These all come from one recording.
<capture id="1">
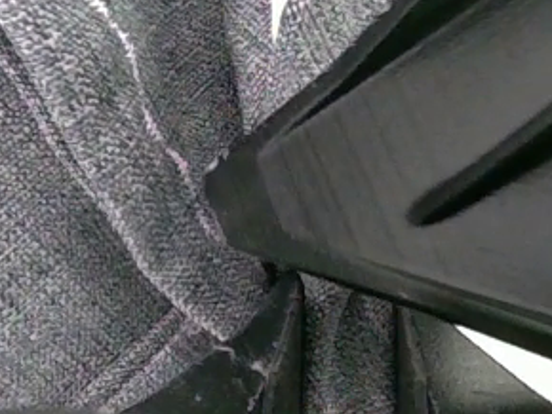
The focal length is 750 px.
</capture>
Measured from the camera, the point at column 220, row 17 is 12.9 cm away.
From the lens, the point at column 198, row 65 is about 12.7 cm away.
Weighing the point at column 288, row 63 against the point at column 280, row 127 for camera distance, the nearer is the point at column 280, row 127.
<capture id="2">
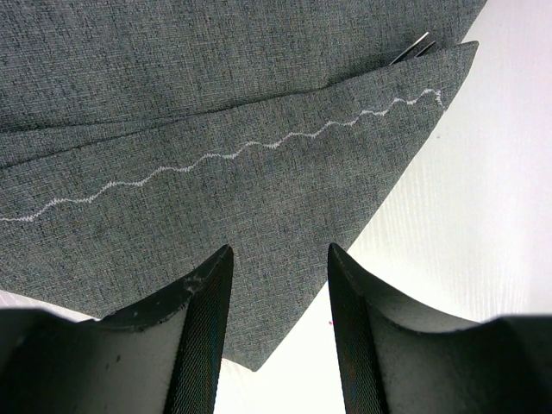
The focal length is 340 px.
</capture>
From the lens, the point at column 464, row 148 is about 23.2 cm away.
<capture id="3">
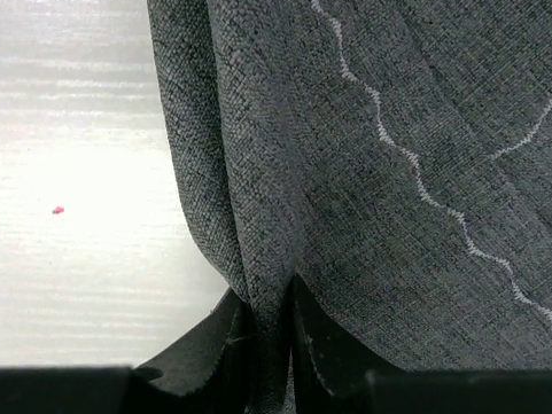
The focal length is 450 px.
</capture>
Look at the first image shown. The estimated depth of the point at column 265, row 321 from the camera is 11.0 cm.
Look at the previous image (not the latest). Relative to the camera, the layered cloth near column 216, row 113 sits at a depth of 16.6 cm.
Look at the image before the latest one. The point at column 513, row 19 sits 21.5 cm from the camera.
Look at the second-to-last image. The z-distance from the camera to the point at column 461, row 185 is 24.1 cm.
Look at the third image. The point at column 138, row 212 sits 14.3 cm from the camera.
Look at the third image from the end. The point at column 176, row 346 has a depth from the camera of 13.1 cm.
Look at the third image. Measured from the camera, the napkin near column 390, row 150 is 13.0 cm away.
